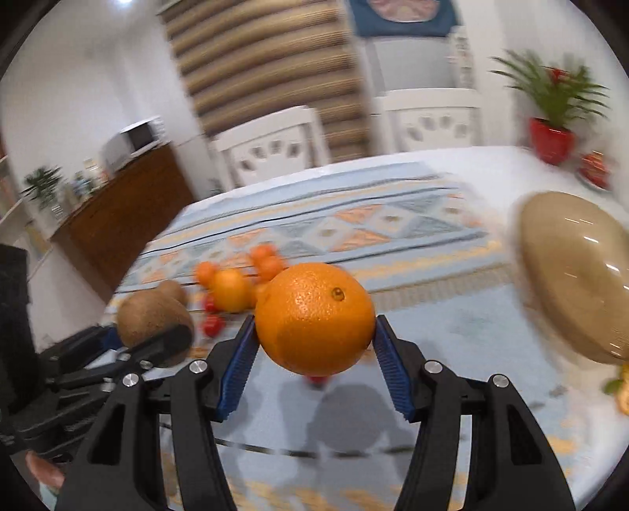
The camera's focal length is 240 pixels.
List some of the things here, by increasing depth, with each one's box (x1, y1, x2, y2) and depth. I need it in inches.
red cherry tomato: [305, 376, 330, 388], 8.0 in
red cherry tomato: [203, 314, 226, 337], 10.4 in
blue tablecloth: [107, 163, 578, 510], 10.8 in
red cherry tomato: [204, 293, 219, 313], 11.4 in
white chair: [376, 88, 482, 154], 23.6 in
white chair: [212, 106, 330, 186], 28.4 in
white microwave: [102, 116, 167, 174], 46.8 in

